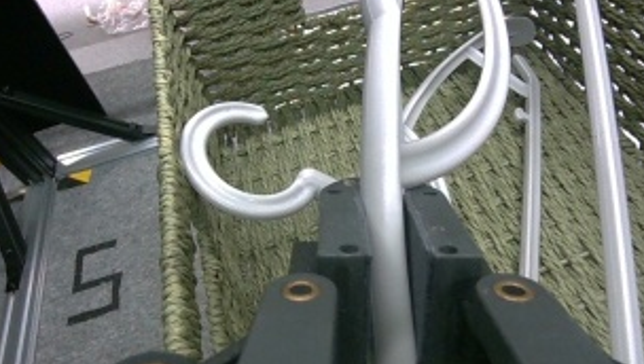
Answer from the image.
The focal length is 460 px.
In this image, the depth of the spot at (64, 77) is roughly 1179 mm.
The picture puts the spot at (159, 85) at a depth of 201 mm.
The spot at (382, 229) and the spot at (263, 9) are 227 mm apart.
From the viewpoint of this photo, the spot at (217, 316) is 180 mm away.
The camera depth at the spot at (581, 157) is 274 mm.
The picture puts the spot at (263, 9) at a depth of 285 mm.
